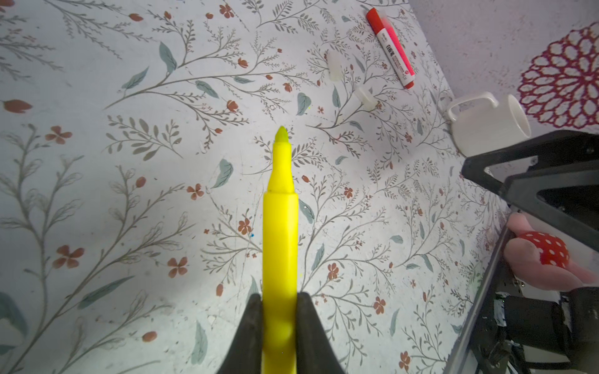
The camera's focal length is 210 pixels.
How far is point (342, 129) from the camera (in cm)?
27.5
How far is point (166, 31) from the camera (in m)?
0.194
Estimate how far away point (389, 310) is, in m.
0.242
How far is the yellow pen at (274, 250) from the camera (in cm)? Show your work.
Physical span ≈ 1.4 cm
Edge pixels: (263, 250), (297, 250)
Span in the image = 297 - 263 = 34 px
Distance from the camera = focal length × physical span / span in the image = 210 × 1.4 / 34 = 8.6 cm
